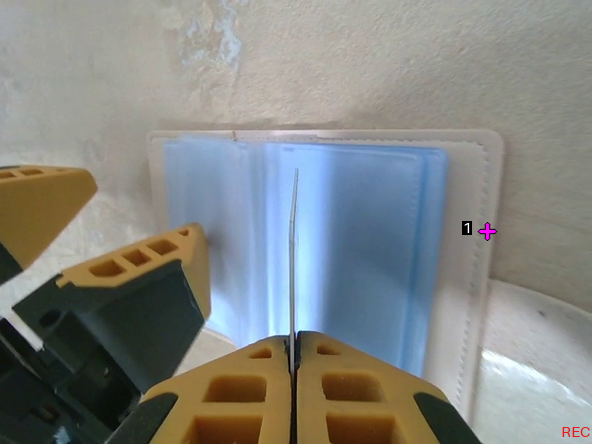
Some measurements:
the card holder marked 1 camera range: 10cm
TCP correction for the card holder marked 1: Right: 5cm / up: 2cm
